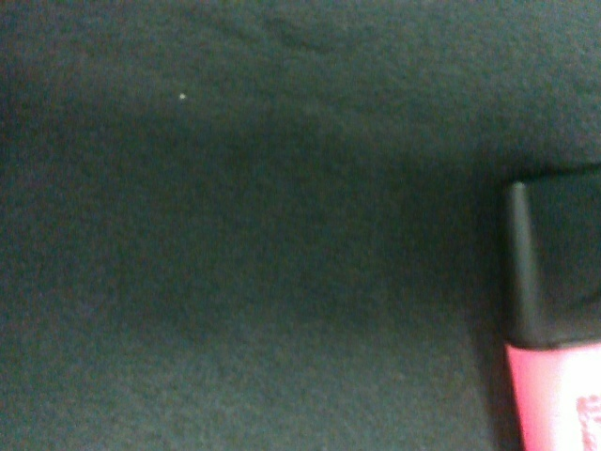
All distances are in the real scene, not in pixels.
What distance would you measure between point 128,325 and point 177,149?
38 millimetres

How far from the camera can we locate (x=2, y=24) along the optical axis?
121mm

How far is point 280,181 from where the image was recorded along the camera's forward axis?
120 millimetres

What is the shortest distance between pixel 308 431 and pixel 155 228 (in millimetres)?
53

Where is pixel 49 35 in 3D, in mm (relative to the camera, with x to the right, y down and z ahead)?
(-53, -40, 121)

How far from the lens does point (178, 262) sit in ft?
0.395

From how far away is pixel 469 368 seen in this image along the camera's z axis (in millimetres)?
119

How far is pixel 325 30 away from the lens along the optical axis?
0.392 feet

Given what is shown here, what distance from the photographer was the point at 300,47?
11.9cm

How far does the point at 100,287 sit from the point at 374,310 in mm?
58

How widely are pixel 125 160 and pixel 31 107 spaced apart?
0.074 ft

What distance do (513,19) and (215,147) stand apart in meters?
0.067

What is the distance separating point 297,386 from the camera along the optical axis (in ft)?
0.393

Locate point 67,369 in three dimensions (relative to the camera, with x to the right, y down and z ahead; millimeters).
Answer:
(-49, 30, 121)

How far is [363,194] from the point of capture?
0.392ft

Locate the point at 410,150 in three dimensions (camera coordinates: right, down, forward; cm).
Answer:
(2.3, -1.6, 11.9)

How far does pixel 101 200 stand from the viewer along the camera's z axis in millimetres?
121

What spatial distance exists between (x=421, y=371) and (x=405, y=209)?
0.111 feet
